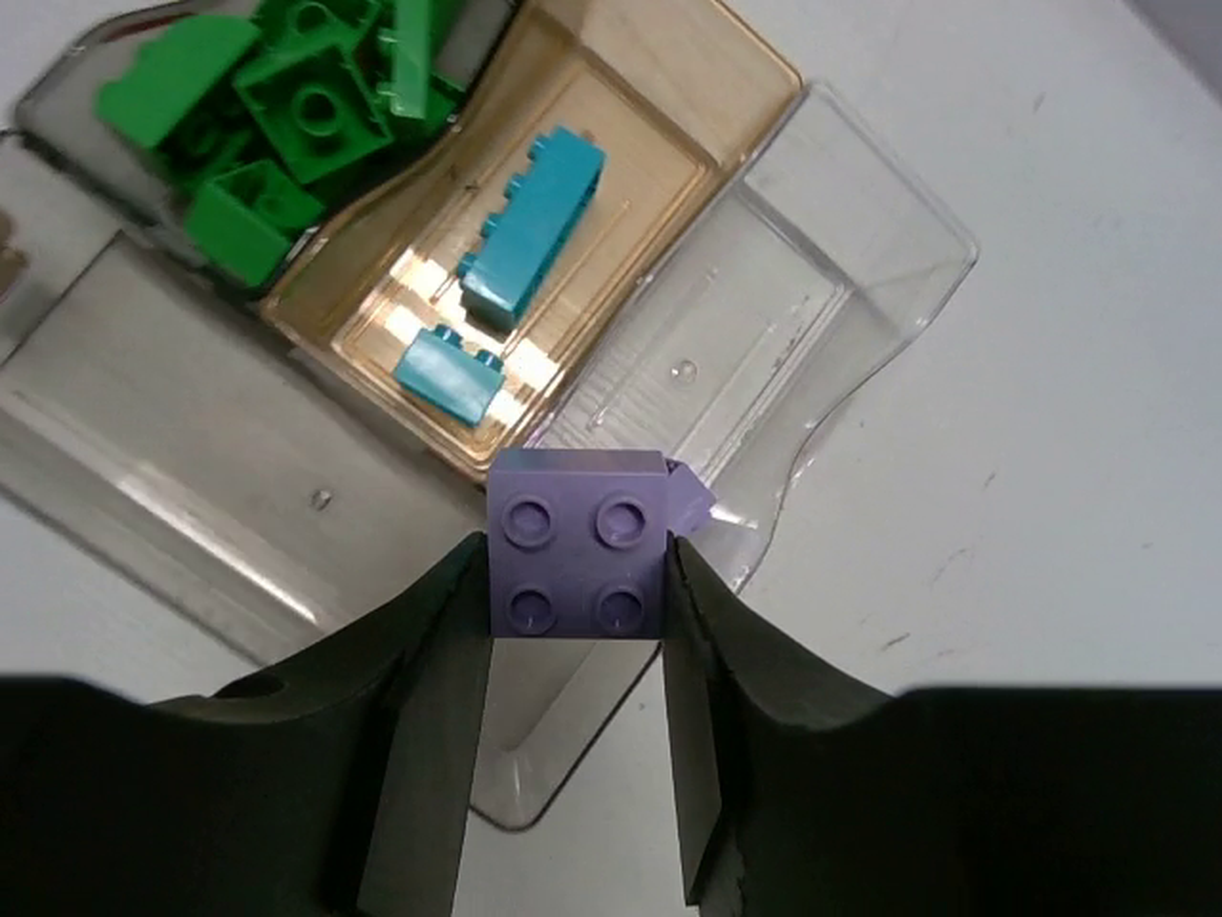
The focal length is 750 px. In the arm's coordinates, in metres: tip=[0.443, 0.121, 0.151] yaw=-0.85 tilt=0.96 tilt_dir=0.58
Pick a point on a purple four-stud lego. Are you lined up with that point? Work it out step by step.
Purple four-stud lego: pixel (579, 516)
Where the gripper would land, going straight down: (580, 552)
Error right in the image: about -0.003 m
Error up in the image: about 0.008 m
Image right, in the arm's axes = (cos(yaw), sin(yaw)) = (cos(-0.85), sin(-0.85)) = (0.660, -0.751)
Image up, in the arm's axes = (-sin(yaw), cos(yaw)) = (0.751, 0.660)
Move = error right * image right + error up * image up = -0.003 * (0.660, -0.751) + 0.008 * (0.751, 0.660) = (0.004, 0.008) m
Target = tip + move = (0.443, 0.121) + (0.004, 0.008) = (0.447, 0.129) m
Length of the move = sqrt(0.004^2 + 0.008^2) = 0.009 m
Lined up (within 0.02 m)? 0.009 < 0.02, so yes
